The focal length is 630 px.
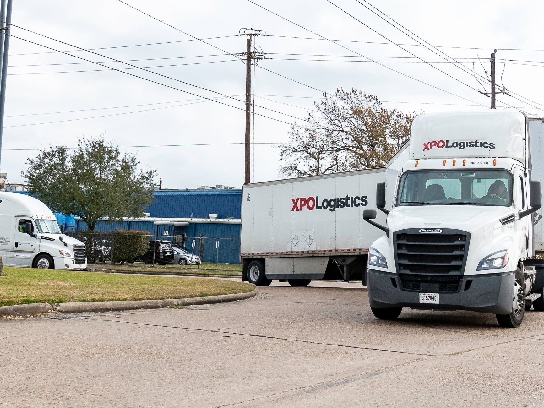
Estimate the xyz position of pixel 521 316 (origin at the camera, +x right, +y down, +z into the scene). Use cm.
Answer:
(401, 180, 1007)

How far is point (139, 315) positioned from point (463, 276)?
5.29 metres

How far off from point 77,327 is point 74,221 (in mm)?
49925

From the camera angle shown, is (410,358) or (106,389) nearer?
(106,389)

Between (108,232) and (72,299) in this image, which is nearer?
(72,299)

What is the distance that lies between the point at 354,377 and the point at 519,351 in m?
2.70

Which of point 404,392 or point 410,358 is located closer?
point 404,392

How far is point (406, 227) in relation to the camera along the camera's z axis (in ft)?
31.4

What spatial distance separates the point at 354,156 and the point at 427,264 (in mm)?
31704

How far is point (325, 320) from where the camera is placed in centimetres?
1061

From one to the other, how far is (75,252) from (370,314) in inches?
700

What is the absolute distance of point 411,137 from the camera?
1160 centimetres

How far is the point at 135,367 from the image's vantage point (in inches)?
240

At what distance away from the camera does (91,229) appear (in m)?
42.7

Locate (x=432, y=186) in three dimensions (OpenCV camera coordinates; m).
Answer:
(2.73, -0.30, 10.66)

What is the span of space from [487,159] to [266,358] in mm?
5999

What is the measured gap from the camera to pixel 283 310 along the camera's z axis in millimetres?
12373

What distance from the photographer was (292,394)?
16.5ft

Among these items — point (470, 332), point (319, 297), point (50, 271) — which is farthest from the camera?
point (50, 271)

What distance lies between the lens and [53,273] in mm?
18924

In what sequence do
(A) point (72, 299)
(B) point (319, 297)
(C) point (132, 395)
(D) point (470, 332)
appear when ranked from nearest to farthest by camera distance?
(C) point (132, 395), (D) point (470, 332), (A) point (72, 299), (B) point (319, 297)

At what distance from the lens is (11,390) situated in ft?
16.5

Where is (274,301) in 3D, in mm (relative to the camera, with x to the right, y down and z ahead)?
(49, 2259, 14612)
